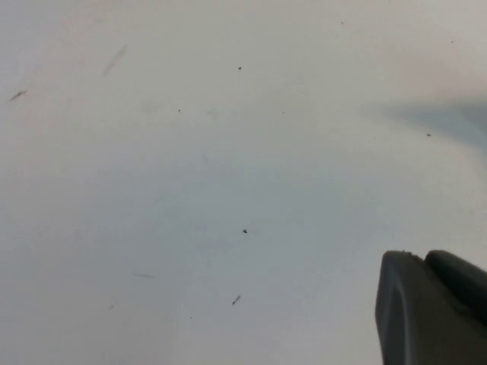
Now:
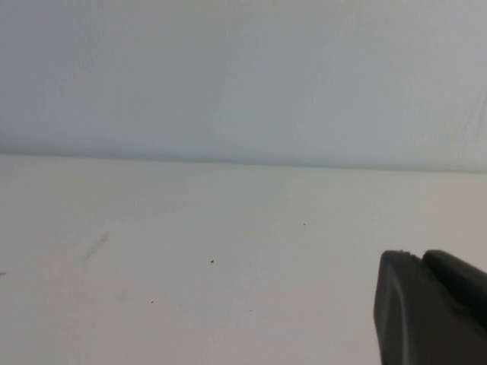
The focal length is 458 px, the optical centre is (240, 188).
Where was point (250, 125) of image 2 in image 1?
out of view
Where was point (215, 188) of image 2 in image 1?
out of view
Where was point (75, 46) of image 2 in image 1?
out of view
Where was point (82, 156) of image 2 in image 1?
out of view
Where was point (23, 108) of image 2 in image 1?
out of view
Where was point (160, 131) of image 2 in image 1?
out of view
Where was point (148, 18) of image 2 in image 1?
out of view
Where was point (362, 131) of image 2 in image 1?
out of view
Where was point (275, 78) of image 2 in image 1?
out of view
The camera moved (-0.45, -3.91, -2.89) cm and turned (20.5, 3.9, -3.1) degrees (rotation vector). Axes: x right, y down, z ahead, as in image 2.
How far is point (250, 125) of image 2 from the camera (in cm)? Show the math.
Match in image 1: out of view, so can't triangulate
Estimated depth ≈ 68.3 cm
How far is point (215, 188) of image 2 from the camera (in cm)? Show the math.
Match in image 1: out of view, so can't triangulate
Estimated depth ≈ 63.4 cm
